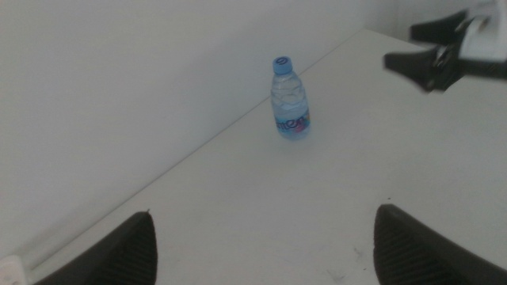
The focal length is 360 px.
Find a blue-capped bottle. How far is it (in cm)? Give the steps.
Pixel: (289, 102)
Opposite edges: (271, 101), (305, 94)
Apparent span = √((305 − 271)² + (101 − 94)²) = 35 px
Physical span ≈ 6.1 cm
Distance = focal length × physical span ÷ apparent span = 360 × 6.1 ÷ 35 = 62.7 cm
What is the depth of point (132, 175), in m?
0.664
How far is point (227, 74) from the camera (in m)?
0.688
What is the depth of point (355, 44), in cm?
84.0
